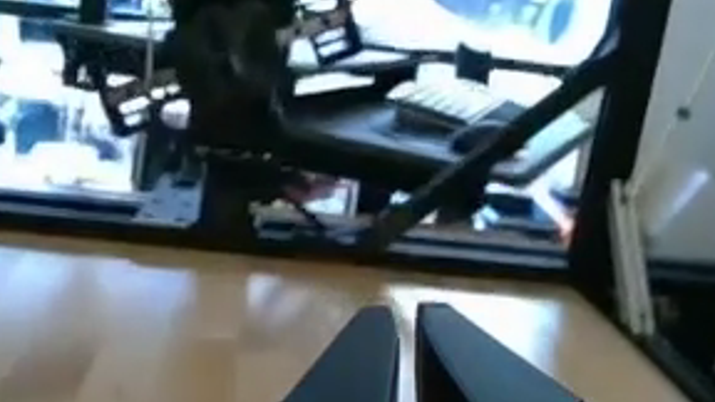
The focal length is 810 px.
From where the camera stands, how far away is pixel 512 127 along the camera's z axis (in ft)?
2.50

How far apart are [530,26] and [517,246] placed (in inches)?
113.57

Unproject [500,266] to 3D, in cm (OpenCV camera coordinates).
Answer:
(14.0, 6.5, 80.4)

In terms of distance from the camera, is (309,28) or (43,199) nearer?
(309,28)

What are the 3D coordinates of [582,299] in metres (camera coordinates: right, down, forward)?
(0.215, 0.094, 0.784)

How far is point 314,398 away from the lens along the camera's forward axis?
76 mm

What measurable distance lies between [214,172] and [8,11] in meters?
2.46

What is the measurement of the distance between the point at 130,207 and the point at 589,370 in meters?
0.46

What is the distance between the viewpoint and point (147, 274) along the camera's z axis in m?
0.68

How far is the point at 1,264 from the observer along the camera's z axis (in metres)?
0.65

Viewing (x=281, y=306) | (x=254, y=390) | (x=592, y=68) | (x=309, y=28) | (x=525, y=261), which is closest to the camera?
(x=254, y=390)

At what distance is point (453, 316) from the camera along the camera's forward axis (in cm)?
10.0

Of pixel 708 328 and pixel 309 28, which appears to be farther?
pixel 708 328

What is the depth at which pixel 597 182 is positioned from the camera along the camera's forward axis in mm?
790

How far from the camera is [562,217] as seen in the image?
877mm

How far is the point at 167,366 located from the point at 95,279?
158 mm

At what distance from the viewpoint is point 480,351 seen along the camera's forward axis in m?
0.09

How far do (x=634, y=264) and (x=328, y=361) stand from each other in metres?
0.72

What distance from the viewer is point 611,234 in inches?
30.60

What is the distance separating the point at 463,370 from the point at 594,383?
56.3 centimetres

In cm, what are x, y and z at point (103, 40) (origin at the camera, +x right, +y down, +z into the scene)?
(-17.9, -11.2, 55.4)

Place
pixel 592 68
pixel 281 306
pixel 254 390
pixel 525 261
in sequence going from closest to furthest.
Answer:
pixel 254 390 < pixel 281 306 < pixel 592 68 < pixel 525 261
